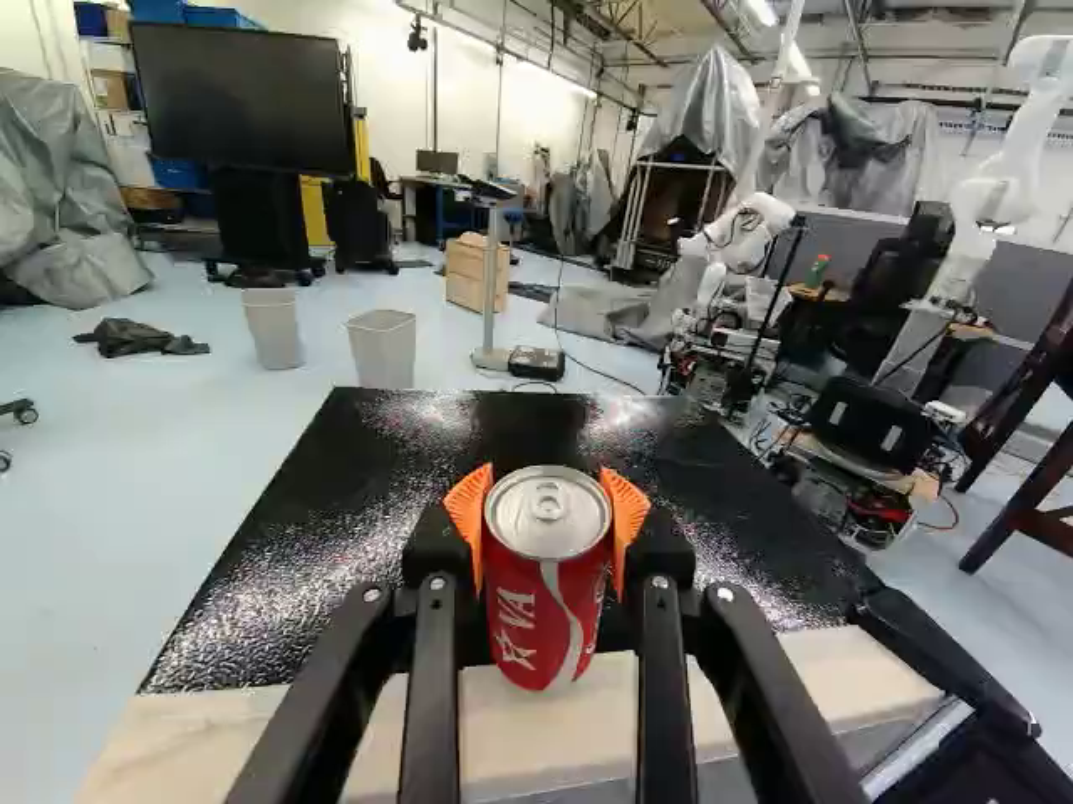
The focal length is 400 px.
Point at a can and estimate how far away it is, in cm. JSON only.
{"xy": [545, 560], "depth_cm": 15.7}
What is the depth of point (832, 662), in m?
0.24
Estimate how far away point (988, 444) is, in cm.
182.1
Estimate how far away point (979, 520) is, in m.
1.76
